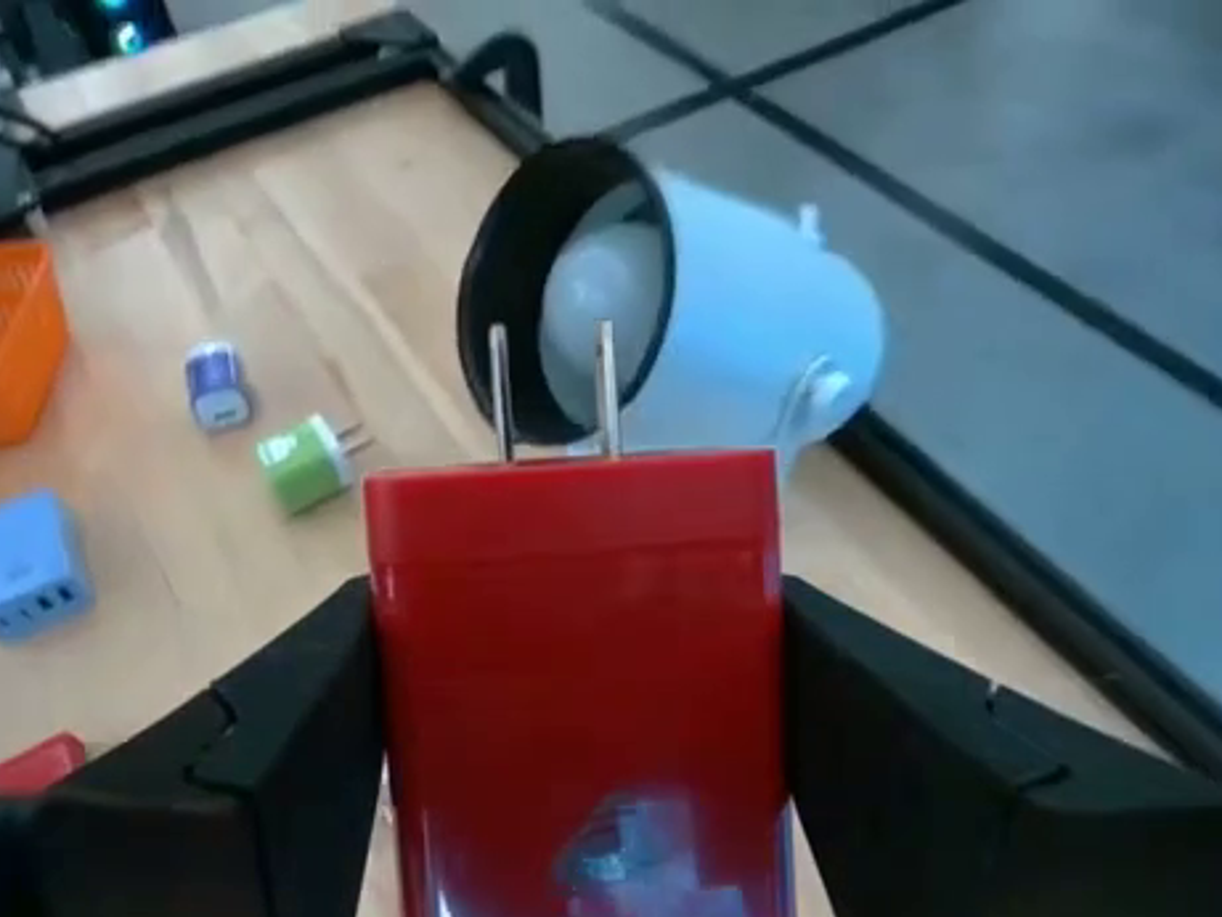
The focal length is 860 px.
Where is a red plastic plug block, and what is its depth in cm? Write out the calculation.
Position in the image: (579, 674)
Edge pixels: (389, 714), (783, 698)
Apparent size = √((783 − 389)² + (714 − 698)²) = 394 px
Real size ≈ 4.2 cm
Distance from the camera = focal length × real size / apparent size = 860 × 4.2 / 394 = 9.2 cm
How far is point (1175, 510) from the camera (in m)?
1.388
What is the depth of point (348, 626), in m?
0.089
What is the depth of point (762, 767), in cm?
9.2
